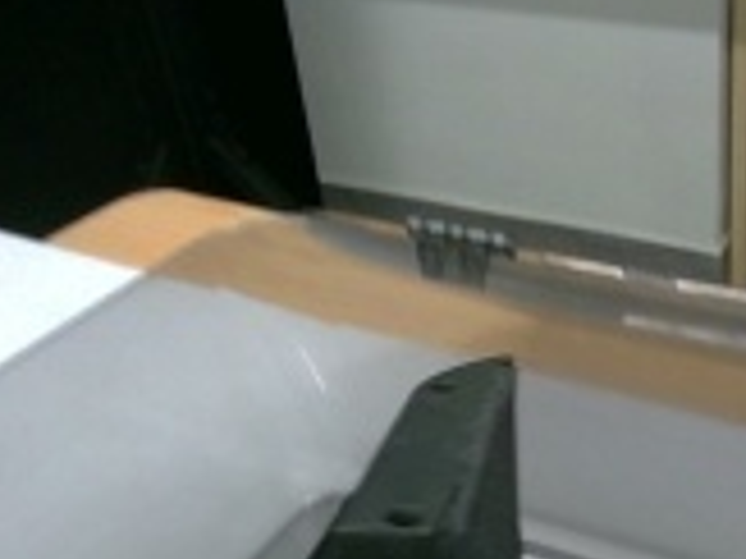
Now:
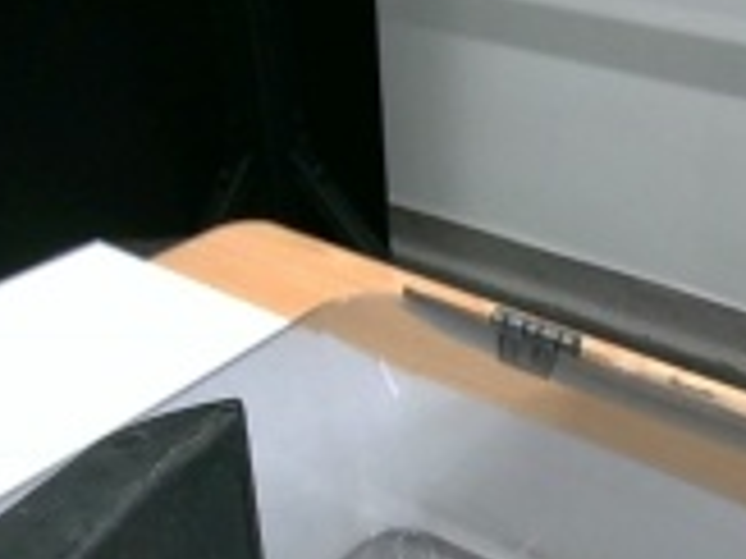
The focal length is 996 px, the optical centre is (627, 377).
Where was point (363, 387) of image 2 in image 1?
[271, 330]
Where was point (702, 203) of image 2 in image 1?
[643, 144]
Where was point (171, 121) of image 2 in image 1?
[76, 117]
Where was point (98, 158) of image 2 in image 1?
[1, 163]
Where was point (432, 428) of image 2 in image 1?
[359, 371]
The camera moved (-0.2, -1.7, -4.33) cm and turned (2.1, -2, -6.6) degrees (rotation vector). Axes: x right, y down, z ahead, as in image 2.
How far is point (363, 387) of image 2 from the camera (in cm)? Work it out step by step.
Same point in image 1: (271, 330)
Lens distortion: small
With the camera's turn undone = (271, 330) rotated by (-2.1, 2, 6.6) degrees = (316, 329)
Disparity in y = 329 - 387 = -58 px
Pixels from centre = 329 - 377 = -48 px
Depth = (focal length * move down - pixels from centre * move ahead) / disparity = (996 * (-1.7) - (-48) * (-4.33)) / (-58) = (-1693.2 - 207.84) / (-58) = -1901.04 / (-58) = 32.8 cm
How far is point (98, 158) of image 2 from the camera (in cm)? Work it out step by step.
Same point in image 1: (1, 163)
Lens distortion: small
With the camera's turn undone = (1, 163) rotated by (-2.1, 2, 6.6) degrees = (79, 138)
Disparity in y = 138 - 158 = -20 px
Pixels from centre = 138 - 377 = -239 px
Depth = (focal length * move down - pixels from centre * move ahead) / disparity = (996 * (-1.7) - (-239) * (-4.33)) / (-20) = (-1693.2 - 1034.87) / (-20) = -2728.07 / (-20) = 136.4 cm
